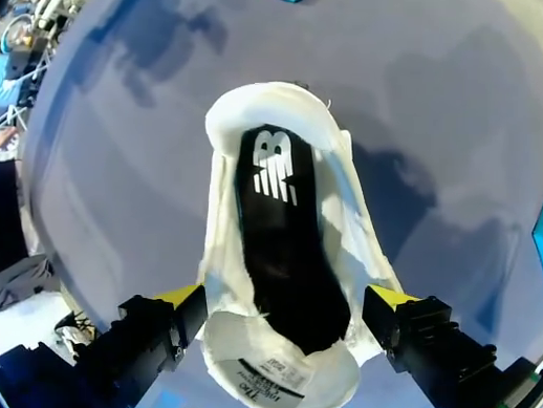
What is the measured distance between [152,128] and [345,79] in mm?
198

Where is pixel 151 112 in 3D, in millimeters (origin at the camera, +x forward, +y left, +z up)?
(201, 133, 99)

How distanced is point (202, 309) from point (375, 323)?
0.283ft

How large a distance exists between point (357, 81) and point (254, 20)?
0.122 m

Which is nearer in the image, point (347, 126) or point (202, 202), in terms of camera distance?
point (347, 126)

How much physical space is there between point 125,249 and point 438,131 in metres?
0.376

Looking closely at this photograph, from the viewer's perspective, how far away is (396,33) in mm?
141

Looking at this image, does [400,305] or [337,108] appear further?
[337,108]

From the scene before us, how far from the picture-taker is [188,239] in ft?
0.704

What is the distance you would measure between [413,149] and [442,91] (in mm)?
74

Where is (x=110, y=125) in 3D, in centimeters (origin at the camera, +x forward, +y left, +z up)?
(21.6, 20.9, 10.1)

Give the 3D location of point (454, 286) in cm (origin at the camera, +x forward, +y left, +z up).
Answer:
(16.9, -20.1, -9.2)

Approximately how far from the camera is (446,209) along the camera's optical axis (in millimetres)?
162

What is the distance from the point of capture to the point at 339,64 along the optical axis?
6.32 inches

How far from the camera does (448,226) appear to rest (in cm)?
16.3

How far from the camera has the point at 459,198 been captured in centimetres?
15.7

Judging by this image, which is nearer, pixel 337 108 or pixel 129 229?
pixel 337 108

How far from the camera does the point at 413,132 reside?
0.158 meters

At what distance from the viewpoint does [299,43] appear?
163 millimetres

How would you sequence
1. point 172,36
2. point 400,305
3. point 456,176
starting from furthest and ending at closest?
point 172,36
point 456,176
point 400,305

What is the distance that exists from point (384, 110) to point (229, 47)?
0.520 ft

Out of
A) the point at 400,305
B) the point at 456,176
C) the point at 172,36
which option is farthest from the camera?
the point at 172,36

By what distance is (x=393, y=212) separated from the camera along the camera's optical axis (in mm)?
173
